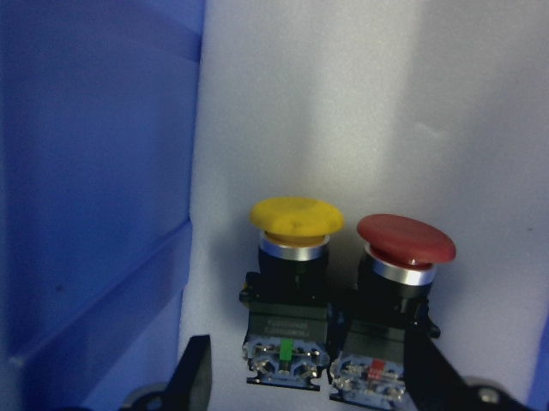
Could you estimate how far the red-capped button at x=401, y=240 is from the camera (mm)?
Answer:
~156mm
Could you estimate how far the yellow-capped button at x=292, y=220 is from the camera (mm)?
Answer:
~161mm
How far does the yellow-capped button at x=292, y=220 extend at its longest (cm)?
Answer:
~4.1cm
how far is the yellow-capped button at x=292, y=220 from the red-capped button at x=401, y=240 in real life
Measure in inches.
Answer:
~1.7in
